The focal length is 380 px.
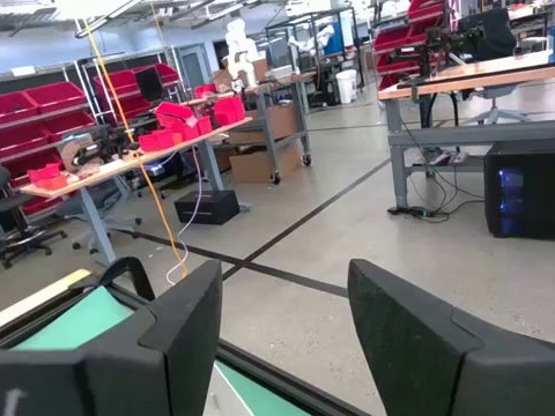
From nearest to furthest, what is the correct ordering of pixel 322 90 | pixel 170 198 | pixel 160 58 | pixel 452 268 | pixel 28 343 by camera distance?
1. pixel 28 343
2. pixel 452 268
3. pixel 170 198
4. pixel 160 58
5. pixel 322 90

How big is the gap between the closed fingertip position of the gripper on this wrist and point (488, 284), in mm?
1967

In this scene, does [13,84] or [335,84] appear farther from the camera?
[335,84]

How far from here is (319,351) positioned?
5.266 feet

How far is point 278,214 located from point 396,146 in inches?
40.81

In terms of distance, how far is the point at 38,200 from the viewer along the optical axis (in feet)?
11.812

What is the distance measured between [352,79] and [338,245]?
3.737 m

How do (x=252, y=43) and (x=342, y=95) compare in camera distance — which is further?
(x=342, y=95)

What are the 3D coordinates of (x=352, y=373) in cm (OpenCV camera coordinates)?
(28.5, 64.2, 146.4)

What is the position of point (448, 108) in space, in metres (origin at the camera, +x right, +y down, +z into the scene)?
(1.325, -0.782, 3.027)

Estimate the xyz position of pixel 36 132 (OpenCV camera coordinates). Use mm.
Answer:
(-2457, -773, 3609)

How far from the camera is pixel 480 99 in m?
3.813

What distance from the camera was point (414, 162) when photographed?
2730mm

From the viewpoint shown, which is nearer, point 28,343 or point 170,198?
point 28,343

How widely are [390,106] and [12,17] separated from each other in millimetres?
4231

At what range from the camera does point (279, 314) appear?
74.24 inches

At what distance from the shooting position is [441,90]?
7.241 ft

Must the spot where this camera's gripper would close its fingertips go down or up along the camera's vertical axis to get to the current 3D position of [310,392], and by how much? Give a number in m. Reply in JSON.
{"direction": "down", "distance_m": 0.170}

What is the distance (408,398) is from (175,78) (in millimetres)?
4688

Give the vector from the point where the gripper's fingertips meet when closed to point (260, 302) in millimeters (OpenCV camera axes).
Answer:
(-95, 487, 1899)

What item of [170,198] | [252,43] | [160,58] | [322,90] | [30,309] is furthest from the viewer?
[322,90]

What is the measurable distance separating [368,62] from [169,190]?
3389mm

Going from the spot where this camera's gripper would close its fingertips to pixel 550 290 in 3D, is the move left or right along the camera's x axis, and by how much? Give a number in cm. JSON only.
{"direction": "right", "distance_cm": 115.9}

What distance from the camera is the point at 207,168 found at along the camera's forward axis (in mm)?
3171

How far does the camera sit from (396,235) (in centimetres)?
238.4

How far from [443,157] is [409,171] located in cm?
26.3

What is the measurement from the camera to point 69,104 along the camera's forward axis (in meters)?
3.807
